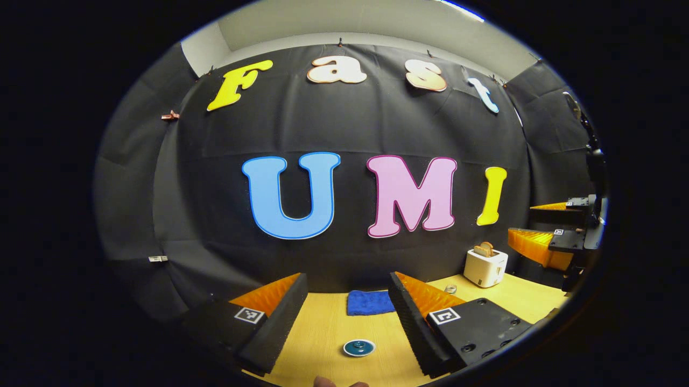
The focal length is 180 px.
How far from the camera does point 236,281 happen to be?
23.60 inches

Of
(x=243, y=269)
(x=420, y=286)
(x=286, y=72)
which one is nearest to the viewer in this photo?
(x=420, y=286)

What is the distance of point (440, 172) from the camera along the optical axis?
565 millimetres

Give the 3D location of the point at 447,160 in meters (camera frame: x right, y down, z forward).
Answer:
(0.374, -0.158, 0.567)

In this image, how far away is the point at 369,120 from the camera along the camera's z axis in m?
0.55

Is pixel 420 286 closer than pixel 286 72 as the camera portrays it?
Yes

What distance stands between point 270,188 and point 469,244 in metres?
0.86

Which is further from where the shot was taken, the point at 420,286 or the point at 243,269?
the point at 243,269

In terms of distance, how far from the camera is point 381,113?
55.1 cm

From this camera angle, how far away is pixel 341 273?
63.1 centimetres

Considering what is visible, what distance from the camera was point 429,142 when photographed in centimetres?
56.7

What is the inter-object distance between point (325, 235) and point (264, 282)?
434 millimetres

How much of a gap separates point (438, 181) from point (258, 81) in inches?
34.06

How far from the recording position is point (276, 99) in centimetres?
51.8

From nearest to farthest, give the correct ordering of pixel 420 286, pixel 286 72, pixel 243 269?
pixel 420 286 < pixel 286 72 < pixel 243 269

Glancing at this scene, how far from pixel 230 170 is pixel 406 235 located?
0.69 m

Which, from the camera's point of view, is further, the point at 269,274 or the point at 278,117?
the point at 269,274

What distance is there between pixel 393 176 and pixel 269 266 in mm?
614

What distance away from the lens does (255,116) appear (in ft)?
1.68

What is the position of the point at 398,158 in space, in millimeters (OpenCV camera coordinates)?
(168, -148, 554)

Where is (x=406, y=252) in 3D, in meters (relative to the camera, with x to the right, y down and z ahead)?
(0.224, 0.242, 0.612)

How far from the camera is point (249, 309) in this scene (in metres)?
0.07

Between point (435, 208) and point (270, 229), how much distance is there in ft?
1.91
